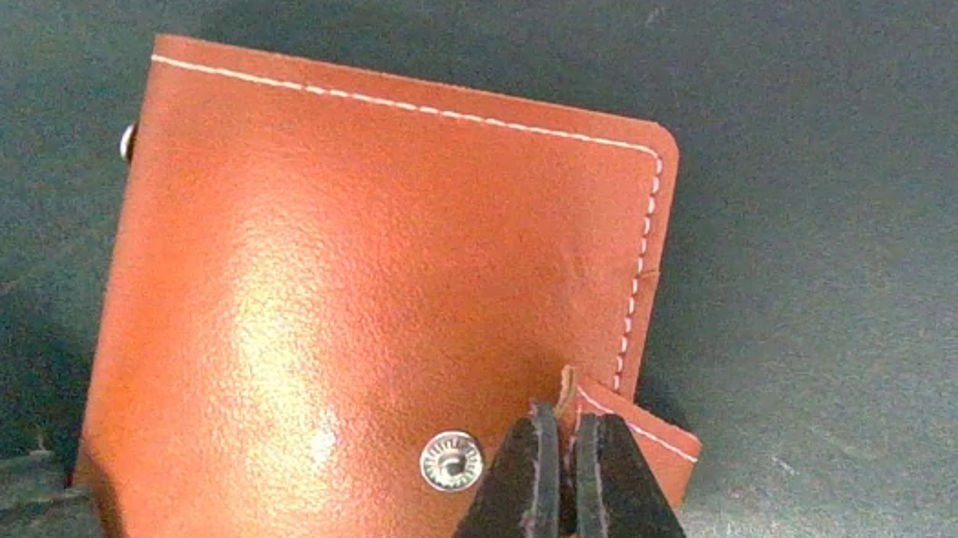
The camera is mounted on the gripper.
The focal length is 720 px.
Determine whether the gripper is lined up with the card holder at column 369, row 261 to a tolerance of 1 cm.

no

How far ahead along the tool axis is the card holder at column 369, row 261 from the TCP, in cm?

I'd say 1.3 cm.

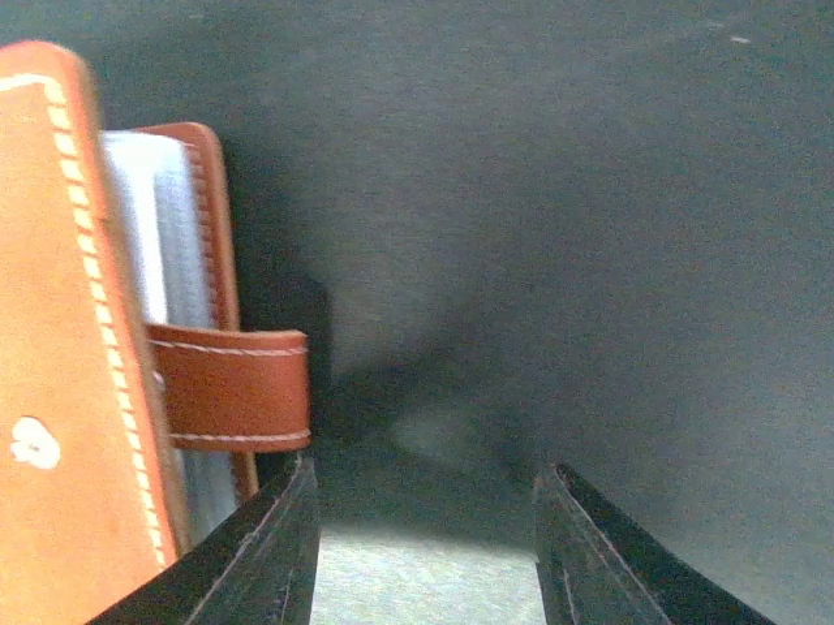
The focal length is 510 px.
How far ahead along the tool axis is the greyish pockets at column 163, row 248 from the TCP, in cm?

I'd say 0.6 cm.

